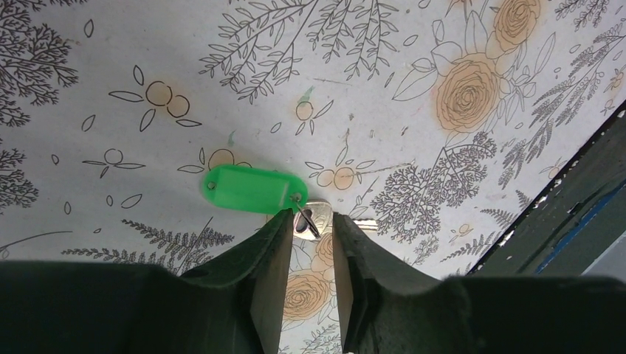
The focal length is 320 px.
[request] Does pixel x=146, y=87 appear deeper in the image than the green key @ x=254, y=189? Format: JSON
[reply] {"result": false}
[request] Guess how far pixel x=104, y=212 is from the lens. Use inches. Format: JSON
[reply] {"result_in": 5.3}
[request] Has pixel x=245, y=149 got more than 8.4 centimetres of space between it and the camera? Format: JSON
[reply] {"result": true}
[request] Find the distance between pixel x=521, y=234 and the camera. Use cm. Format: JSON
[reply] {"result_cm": 23.2}
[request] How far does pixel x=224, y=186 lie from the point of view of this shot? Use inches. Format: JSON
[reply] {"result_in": 5.6}
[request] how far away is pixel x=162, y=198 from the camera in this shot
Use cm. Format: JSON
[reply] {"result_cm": 13.9}
